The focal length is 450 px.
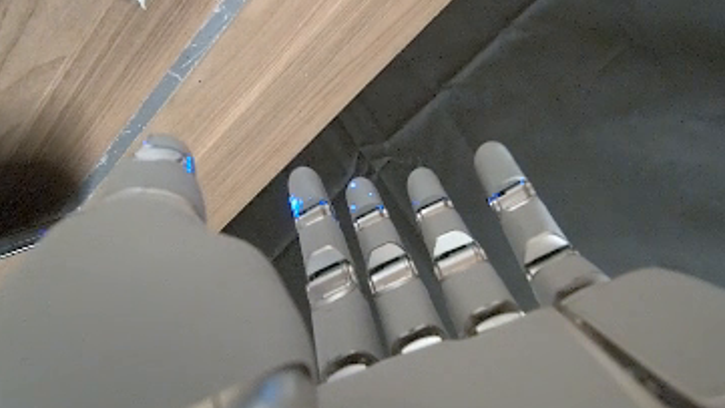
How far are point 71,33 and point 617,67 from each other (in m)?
0.469

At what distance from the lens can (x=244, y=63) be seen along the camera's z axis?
37.4 cm

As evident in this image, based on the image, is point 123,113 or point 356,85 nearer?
point 123,113

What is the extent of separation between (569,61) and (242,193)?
0.406 m

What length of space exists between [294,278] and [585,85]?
1.341 ft

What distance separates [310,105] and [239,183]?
13.1cm

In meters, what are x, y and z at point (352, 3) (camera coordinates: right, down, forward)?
(-0.009, -0.159, 0.401)

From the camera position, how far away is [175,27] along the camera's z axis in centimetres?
30.1

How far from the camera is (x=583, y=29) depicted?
47.1 centimetres

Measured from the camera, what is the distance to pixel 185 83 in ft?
1.141

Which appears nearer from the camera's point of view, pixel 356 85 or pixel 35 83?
pixel 35 83

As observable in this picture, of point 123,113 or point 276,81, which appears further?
point 276,81

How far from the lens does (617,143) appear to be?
1.528 ft

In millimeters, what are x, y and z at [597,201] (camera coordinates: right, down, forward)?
(249, -1, 475)

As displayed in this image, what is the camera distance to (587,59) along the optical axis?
47.2cm

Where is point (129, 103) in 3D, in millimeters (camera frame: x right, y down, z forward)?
(-168, -65, 327)

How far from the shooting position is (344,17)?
1.335 feet

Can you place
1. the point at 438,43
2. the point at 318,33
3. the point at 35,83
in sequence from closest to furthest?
the point at 35,83 → the point at 318,33 → the point at 438,43

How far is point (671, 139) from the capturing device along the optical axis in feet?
1.471

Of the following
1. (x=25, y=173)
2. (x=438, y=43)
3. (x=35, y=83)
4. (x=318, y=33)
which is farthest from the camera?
(x=438, y=43)

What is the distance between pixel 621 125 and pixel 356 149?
0.954ft

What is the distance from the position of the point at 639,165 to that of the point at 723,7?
0.145 m

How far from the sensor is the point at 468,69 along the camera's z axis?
0.513 meters
